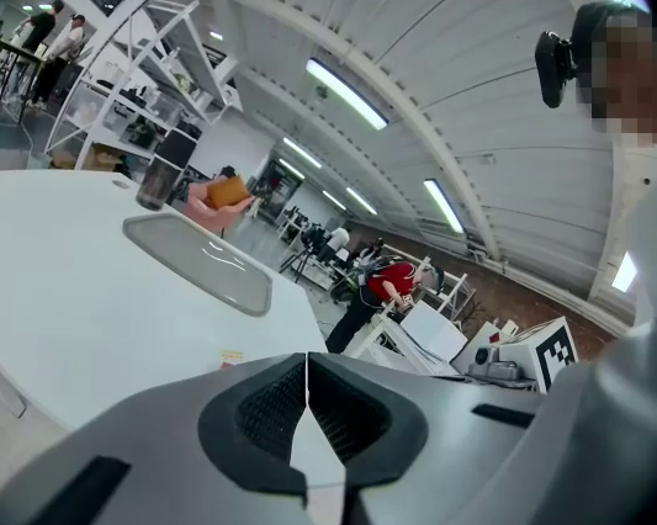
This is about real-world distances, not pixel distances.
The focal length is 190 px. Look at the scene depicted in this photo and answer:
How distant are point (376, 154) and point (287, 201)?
103.73 inches

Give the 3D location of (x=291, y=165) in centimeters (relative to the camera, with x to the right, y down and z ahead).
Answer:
(-97.8, -267.1, 468.5)

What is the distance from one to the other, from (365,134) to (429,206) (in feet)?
6.530

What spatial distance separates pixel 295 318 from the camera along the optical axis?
463mm

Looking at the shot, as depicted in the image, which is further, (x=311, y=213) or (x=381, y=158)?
(x=311, y=213)

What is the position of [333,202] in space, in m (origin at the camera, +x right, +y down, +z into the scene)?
(0.157, -1.707, 5.172)

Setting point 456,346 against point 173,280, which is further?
point 456,346

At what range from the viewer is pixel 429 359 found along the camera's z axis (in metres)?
1.047

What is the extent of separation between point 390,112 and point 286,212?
141.65 inches

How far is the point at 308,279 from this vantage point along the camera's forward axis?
395.1 centimetres

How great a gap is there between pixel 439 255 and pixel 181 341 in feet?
16.034

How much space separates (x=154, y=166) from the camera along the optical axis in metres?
0.321

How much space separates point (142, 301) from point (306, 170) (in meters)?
5.226

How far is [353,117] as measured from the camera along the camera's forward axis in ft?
8.957

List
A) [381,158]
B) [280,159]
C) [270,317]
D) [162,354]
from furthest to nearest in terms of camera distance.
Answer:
[280,159]
[381,158]
[270,317]
[162,354]

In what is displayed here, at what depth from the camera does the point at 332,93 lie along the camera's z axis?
2.387 m

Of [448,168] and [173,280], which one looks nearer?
[173,280]

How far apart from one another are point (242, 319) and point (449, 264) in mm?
4564

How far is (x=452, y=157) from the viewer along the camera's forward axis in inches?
82.28

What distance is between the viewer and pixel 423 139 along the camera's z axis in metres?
1.972

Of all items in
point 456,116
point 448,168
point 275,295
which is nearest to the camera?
point 275,295

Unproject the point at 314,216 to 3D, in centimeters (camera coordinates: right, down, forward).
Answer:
(-37.2, -131.1, 515.6)

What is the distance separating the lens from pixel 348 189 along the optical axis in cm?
486.0
